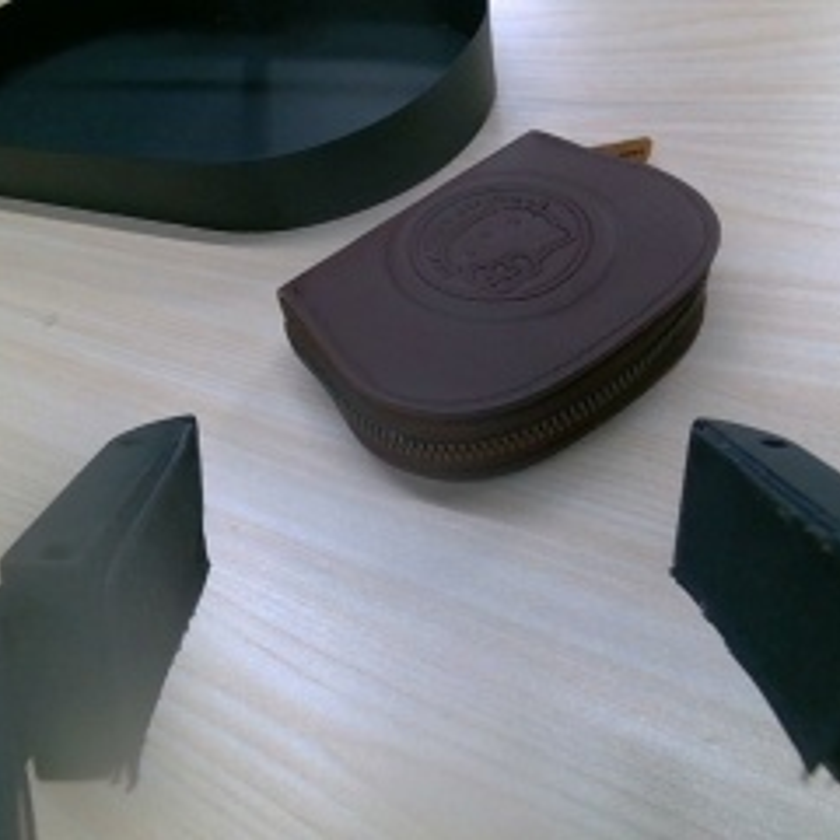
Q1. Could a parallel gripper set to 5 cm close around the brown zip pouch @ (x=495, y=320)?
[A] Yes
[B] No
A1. [B] No

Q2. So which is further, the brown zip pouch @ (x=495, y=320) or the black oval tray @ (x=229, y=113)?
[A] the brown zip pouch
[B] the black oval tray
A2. [B] the black oval tray

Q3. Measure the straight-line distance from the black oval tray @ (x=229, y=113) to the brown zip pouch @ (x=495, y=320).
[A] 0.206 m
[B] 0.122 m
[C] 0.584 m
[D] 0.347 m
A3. [A] 0.206 m

